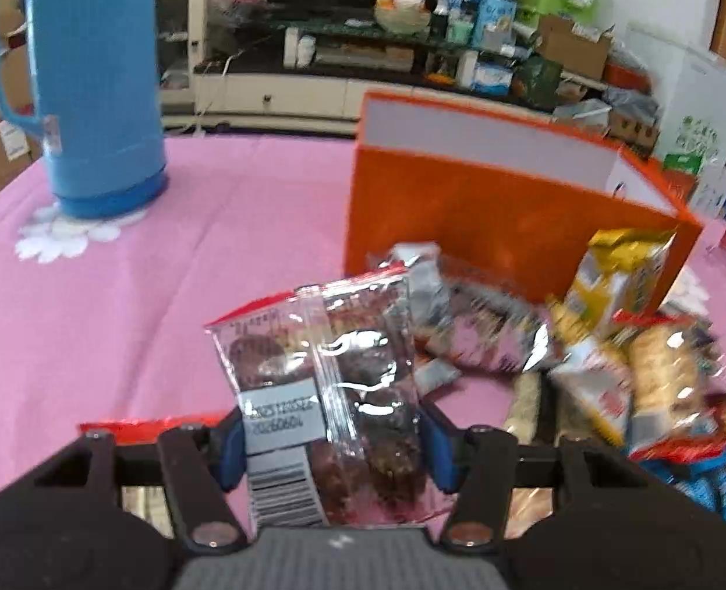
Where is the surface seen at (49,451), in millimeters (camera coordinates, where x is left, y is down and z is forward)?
(162, 81, 172)

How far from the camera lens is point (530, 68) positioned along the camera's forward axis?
134.3 cm

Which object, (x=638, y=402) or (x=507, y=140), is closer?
(x=638, y=402)

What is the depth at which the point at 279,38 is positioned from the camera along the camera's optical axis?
141.8 cm

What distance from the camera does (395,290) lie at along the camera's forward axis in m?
0.141

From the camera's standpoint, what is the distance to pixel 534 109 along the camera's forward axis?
142.5cm

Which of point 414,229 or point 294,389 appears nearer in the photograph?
point 294,389

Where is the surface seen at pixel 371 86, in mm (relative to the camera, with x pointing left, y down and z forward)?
(-34, -730, 1400)

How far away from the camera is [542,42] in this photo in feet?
4.664

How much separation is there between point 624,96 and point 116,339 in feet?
6.141

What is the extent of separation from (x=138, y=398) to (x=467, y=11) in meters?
1.678

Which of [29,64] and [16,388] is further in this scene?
[29,64]

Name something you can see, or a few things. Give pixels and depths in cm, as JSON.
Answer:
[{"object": "tall blue thermos", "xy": [93, 67], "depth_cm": 26.5}, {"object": "barcode label", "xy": [284, 486], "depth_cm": 11.9}, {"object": "open orange box", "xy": [500, 207], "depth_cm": 26.5}, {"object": "pink tablecloth", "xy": [41, 335], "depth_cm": 22.9}]

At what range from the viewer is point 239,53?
1.409m

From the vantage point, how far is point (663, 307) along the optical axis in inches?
13.33

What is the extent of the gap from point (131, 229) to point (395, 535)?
0.351m

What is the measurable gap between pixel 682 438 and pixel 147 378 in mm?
290

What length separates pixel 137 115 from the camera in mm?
317
